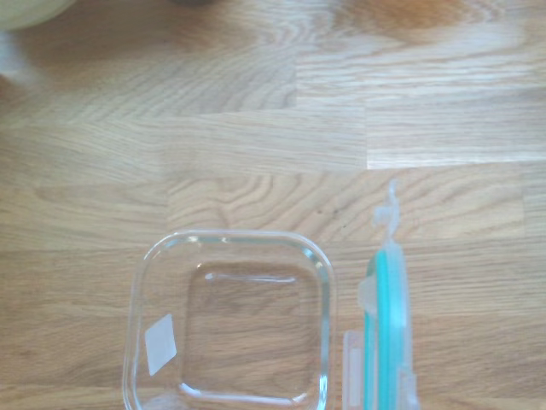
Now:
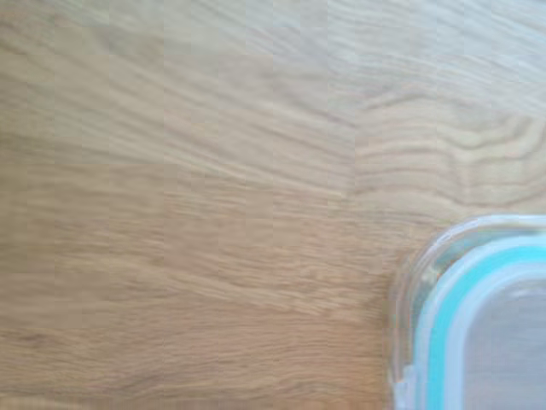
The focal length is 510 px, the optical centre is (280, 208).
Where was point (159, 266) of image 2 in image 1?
[76, 304]
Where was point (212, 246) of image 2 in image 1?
[101, 288]
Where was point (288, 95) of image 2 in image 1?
[129, 198]
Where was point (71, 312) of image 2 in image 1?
[39, 335]
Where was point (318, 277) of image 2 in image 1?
[157, 294]
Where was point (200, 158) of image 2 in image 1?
[89, 243]
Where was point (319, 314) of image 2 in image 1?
[160, 315]
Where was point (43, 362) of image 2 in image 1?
[30, 363]
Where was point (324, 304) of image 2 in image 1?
[162, 309]
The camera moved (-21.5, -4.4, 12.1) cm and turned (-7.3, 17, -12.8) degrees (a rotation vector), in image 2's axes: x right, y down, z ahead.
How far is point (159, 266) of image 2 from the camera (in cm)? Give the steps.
In image 1: (76, 304)
Lens distortion: small
Without the rotation = (76, 304) rotated by (7.3, -17, 12.8) degrees = (-138, 175)
Shift in x = -138 - 159 = -297 px
Pixels from centre = -138 - 280 = -418 px
Depth = (focal length · move right - pixels from centre · move ahead) / shift = (510 · (-21.5) - (-418) · 12.1) / (-297) = (-10965 - (-5057.8)) / (-297) = -5907.2 / (-297) = 19.9 cm
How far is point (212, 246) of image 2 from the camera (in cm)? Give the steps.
In image 1: (101, 288)
Lens distortion: small
Without the rotation = (101, 288) rotated by (7.3, -17, 12.8) degrees = (-101, 163)
Shift in x = -101 - 212 = -313 px
Pixels from centre = -101 - 280 = -381 px
Depth = (focal length · move right - pixels from centre · move ahead) / shift = (510 · (-21.5) - (-381) · 12.1) / (-313) = (-10965 - (-4610.1)) / (-313) = -6354.9 / (-313) = 20.3 cm
